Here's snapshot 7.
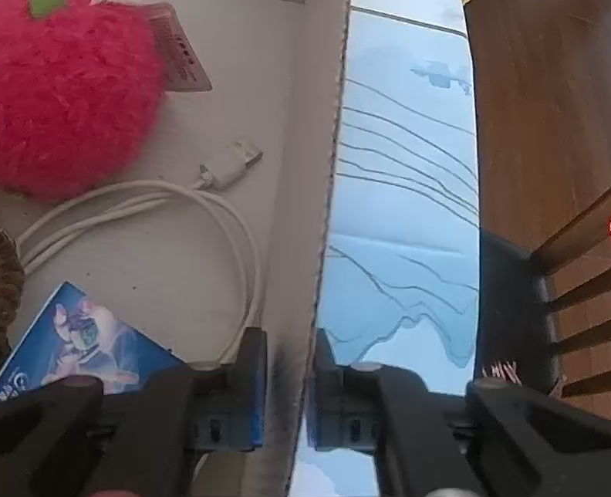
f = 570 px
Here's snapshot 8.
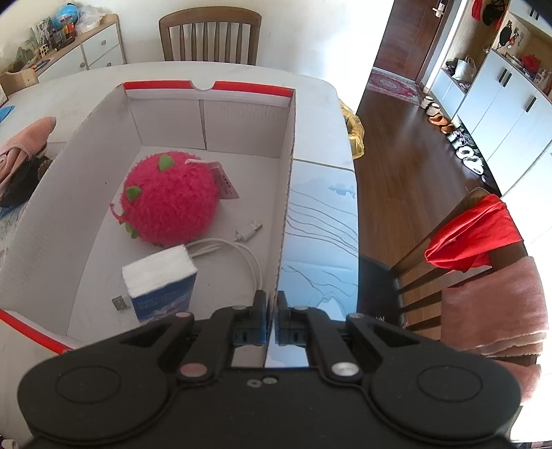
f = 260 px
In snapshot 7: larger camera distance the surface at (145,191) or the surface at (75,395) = The surface at (145,191)
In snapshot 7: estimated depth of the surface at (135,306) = 212mm
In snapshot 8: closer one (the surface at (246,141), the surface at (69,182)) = The surface at (69,182)
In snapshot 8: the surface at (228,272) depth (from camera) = 242mm
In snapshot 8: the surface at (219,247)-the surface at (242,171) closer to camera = The surface at (219,247)
